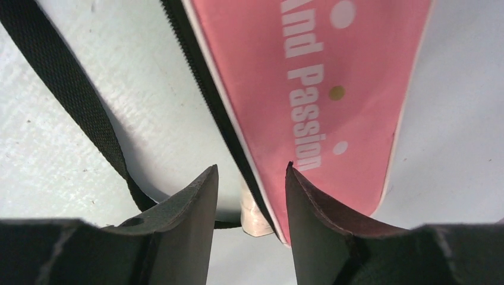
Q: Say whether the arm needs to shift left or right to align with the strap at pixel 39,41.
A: left
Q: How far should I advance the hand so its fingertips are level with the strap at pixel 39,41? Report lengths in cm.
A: 3.8cm
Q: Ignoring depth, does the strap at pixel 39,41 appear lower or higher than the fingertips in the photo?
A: higher
